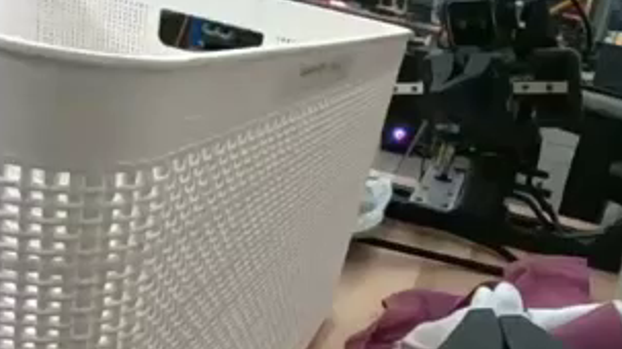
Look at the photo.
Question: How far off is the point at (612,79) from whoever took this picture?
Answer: That's 968 millimetres.

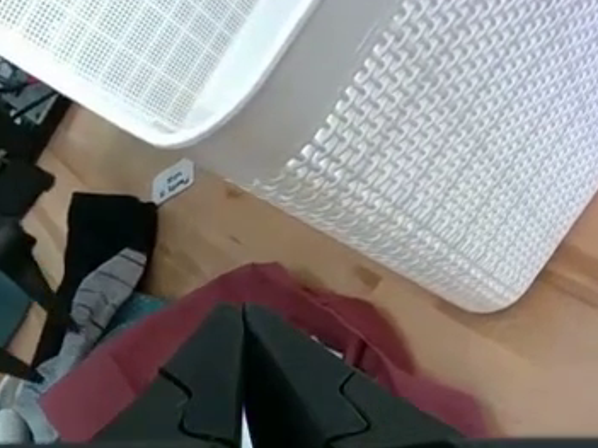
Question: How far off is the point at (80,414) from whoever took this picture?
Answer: That's 291 millimetres.

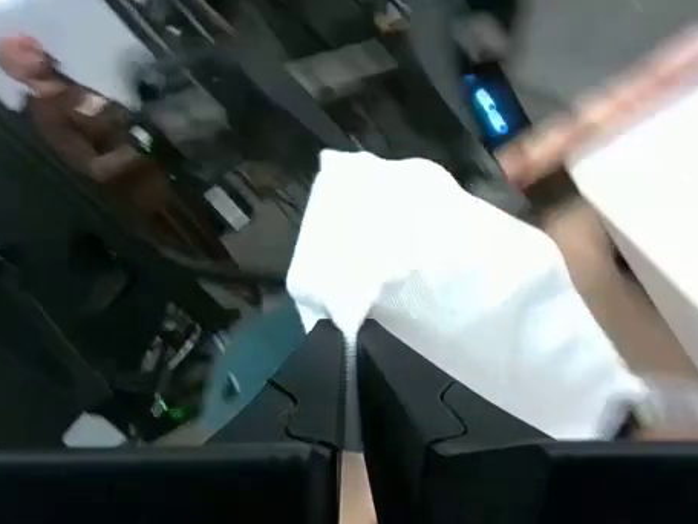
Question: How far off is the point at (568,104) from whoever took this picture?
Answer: That's 2249 millimetres.

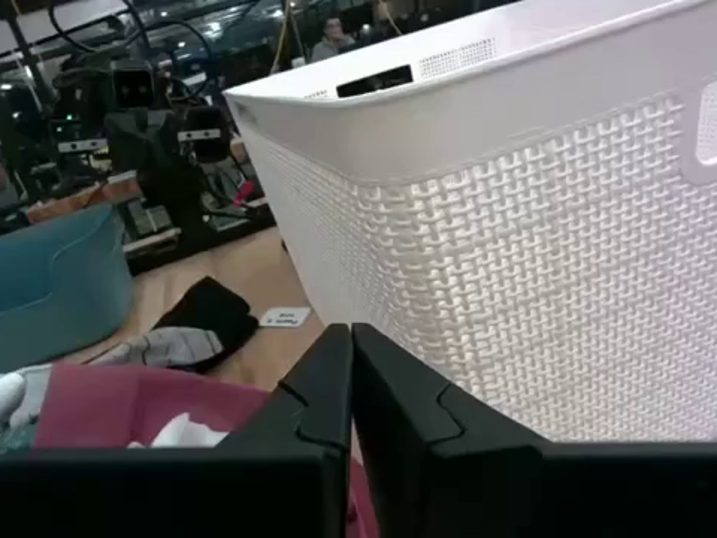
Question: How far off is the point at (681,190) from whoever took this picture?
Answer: That's 167 millimetres.

